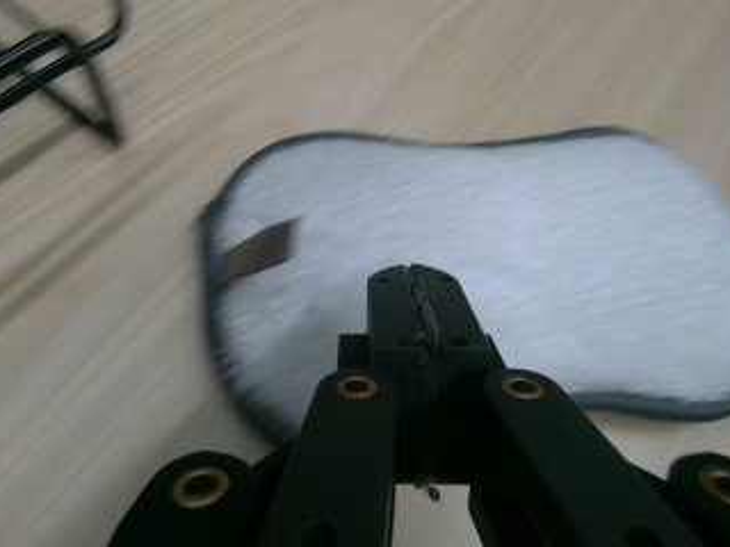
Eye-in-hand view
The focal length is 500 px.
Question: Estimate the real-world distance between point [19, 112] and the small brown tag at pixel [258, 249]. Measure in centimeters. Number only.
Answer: 8.8

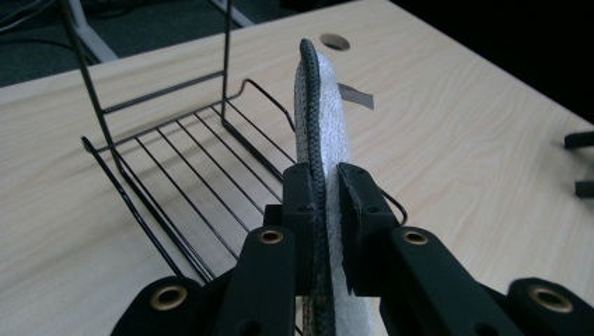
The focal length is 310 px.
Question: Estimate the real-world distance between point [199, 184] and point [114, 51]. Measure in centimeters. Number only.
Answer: 151.4

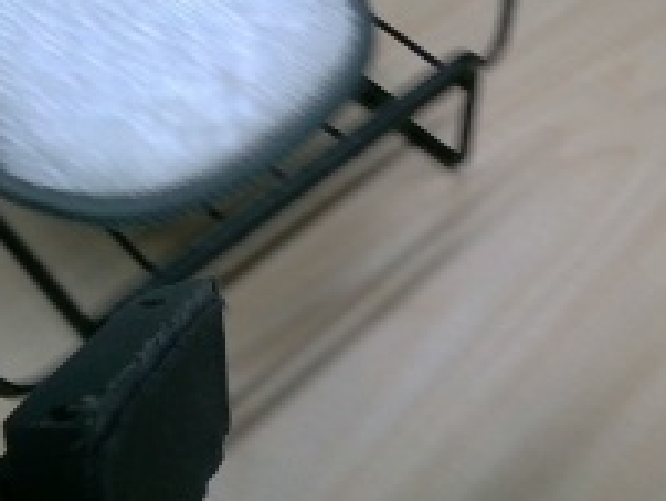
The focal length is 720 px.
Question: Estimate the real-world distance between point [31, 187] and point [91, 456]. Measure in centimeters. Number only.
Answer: 10.8

